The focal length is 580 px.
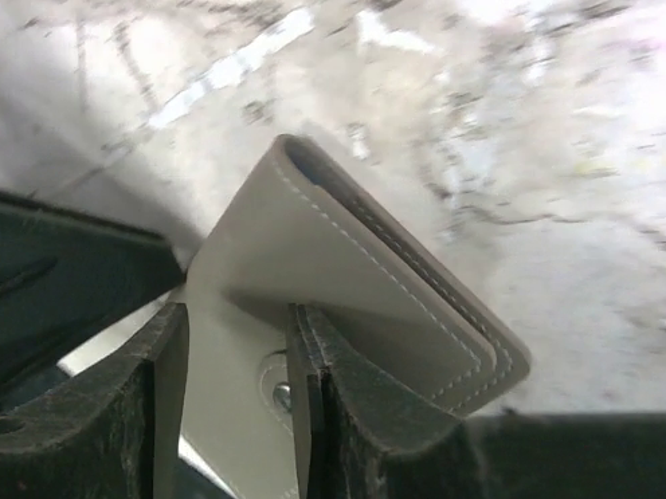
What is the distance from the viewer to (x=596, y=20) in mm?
110

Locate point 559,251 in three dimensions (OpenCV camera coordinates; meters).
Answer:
(0.047, 0.000, 0.129)

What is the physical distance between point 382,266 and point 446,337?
0.070ft

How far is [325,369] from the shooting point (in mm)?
98

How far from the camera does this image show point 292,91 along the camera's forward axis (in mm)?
143

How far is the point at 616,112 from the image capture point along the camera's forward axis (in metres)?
0.114

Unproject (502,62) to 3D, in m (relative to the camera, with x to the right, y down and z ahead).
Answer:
(0.033, -0.037, 0.120)

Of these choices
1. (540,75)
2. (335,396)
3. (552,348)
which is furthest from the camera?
(552,348)

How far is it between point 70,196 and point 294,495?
12.9 cm

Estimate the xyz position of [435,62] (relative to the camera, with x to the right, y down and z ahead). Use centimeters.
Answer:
(2.1, -3.9, 12.5)

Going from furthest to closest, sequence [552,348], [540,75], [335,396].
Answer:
1. [552,348]
2. [540,75]
3. [335,396]

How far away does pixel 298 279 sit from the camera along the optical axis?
0.149 meters

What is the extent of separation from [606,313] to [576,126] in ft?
0.132

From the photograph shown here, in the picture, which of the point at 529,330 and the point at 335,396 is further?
the point at 529,330

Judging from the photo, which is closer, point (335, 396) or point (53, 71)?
point (335, 396)

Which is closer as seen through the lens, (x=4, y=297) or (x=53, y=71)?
(x=4, y=297)

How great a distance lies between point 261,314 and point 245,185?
1.45 inches

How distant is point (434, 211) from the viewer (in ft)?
0.453

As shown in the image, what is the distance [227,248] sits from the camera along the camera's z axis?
0.156 metres

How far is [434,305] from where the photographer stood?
13.3cm

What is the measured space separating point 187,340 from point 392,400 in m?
0.070

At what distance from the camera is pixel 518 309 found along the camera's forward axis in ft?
0.453

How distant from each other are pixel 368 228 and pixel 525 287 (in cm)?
3.7
